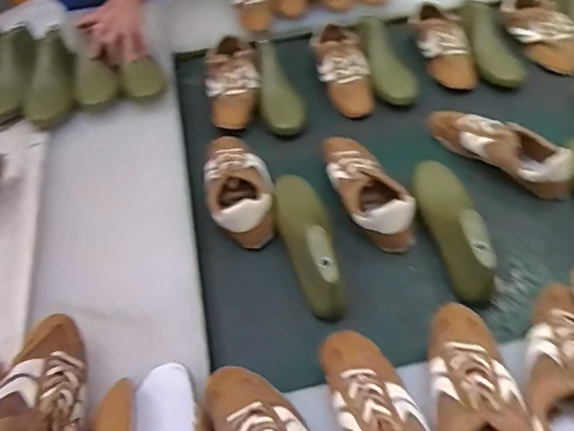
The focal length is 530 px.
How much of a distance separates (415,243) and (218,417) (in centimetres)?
40.2

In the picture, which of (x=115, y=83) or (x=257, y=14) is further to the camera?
(x=257, y=14)

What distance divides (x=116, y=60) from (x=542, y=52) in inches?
34.66

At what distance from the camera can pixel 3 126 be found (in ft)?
3.195

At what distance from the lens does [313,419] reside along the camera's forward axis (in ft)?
2.047

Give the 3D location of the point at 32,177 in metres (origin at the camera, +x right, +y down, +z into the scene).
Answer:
(-0.451, -0.067, 0.940)

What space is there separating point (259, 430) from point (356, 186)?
16.32 inches

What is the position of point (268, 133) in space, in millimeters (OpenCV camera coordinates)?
(-36, -159, 1031)

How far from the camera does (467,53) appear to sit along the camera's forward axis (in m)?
1.104

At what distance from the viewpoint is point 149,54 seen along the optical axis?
985mm

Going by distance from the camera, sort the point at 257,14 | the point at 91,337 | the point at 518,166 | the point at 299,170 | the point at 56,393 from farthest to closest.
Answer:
the point at 257,14
the point at 299,170
the point at 518,166
the point at 91,337
the point at 56,393

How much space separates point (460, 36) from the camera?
1116 millimetres

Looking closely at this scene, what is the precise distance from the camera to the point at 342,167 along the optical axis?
0.879 metres

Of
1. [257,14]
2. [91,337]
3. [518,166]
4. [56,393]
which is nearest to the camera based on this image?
[56,393]

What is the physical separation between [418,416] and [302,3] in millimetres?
980

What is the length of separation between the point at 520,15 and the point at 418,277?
0.737 metres

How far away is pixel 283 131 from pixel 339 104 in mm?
123

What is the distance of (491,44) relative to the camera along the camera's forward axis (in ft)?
3.737

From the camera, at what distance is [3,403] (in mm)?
536

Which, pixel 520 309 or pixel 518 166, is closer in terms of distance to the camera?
pixel 520 309

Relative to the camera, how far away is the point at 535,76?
112.8 cm

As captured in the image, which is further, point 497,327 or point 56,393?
point 497,327

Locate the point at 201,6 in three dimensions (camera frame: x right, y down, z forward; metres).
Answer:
(-0.187, -0.457, 1.161)
